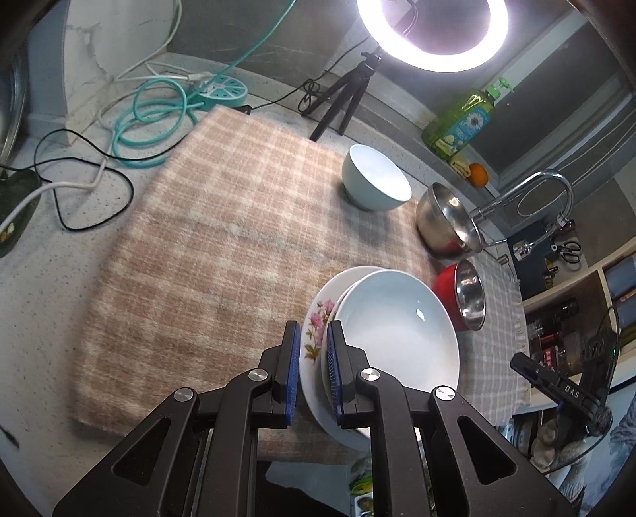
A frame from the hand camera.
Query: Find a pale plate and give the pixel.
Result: (397, 330)
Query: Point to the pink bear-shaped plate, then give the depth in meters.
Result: Not found
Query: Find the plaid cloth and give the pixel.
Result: (198, 258)
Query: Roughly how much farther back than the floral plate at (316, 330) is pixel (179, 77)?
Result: Roughly 0.046 metres
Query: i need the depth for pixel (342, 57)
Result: Roughly 0.349 metres
